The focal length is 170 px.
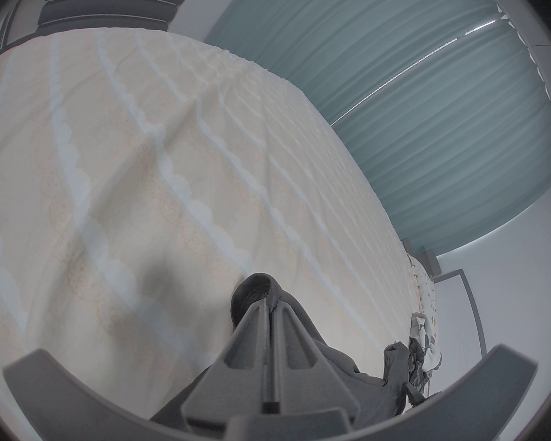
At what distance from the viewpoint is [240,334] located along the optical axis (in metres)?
0.06

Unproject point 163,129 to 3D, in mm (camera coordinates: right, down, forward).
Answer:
(-98, -81, 116)

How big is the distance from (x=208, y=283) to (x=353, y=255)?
0.29 m

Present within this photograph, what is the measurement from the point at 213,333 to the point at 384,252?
0.62 metres

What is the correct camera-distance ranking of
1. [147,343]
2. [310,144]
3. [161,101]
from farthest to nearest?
[310,144] > [161,101] > [147,343]

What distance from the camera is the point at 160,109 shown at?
0.14m

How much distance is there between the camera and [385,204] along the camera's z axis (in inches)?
53.47

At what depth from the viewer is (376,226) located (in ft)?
1.95

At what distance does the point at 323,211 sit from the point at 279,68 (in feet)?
5.10

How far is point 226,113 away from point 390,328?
1.946 feet

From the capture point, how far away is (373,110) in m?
1.03

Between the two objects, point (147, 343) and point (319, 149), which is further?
point (319, 149)

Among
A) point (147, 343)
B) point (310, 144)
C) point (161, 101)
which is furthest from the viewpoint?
point (310, 144)

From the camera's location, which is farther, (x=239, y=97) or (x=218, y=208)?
(x=239, y=97)

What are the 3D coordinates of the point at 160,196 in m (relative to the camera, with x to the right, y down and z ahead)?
(-0.089, -0.018, 0.111)

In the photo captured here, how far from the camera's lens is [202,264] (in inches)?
4.56

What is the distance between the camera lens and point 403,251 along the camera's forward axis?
1008mm

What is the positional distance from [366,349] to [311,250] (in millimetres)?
217

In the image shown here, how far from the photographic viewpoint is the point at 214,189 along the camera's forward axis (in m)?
0.15

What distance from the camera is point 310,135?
18.39 inches

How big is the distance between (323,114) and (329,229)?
132.1 cm

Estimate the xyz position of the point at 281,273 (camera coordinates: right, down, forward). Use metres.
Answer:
(0.006, 0.054, 0.166)

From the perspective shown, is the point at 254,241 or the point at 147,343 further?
the point at 254,241
